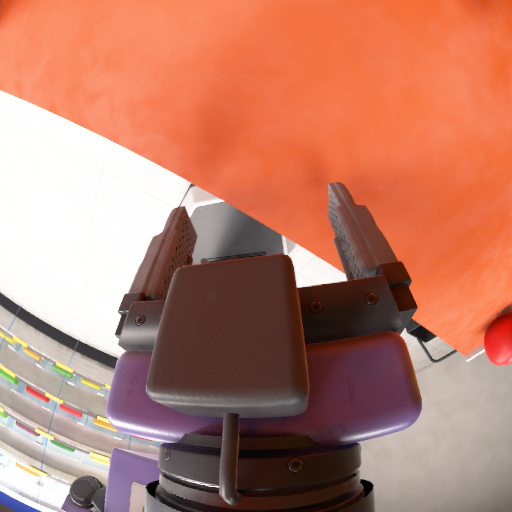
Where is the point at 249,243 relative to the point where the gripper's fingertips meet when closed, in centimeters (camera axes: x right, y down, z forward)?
(-2.6, -1.7, 74.6)

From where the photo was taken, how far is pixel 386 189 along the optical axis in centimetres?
17.3

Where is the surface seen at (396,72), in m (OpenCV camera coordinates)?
(0.098, -0.128, 0.107)

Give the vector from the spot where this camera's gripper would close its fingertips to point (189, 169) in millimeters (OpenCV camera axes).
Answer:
(-52, -36, 12)

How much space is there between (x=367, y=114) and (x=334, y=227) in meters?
0.088

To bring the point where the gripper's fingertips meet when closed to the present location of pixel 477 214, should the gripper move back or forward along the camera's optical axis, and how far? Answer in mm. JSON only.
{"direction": "forward", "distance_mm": 23}

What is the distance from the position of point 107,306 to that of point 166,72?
81.96 inches

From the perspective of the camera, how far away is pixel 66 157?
2.789 ft

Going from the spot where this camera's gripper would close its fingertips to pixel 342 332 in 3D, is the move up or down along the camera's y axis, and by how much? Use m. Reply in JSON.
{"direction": "down", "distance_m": 0.052}

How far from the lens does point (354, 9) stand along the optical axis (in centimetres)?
8.1

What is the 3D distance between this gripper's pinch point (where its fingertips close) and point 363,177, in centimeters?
9.1

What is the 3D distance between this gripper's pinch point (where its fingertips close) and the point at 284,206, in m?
0.042

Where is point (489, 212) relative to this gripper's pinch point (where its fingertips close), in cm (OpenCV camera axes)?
(27.0, -2.0, 1.8)

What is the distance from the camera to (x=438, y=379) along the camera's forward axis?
2550 millimetres

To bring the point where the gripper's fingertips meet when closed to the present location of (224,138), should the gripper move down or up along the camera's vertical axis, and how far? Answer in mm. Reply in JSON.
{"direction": "up", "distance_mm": 53}

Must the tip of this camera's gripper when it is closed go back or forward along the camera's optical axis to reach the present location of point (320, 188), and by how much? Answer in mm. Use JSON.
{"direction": "forward", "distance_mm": 21}

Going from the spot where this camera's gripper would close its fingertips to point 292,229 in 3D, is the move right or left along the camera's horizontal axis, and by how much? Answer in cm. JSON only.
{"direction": "right", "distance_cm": 3.1}

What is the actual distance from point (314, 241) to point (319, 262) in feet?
3.733

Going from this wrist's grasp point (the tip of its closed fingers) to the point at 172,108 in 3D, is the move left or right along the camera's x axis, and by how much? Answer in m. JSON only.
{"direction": "left", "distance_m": 0.059}

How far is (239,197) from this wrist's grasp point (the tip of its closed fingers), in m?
0.036
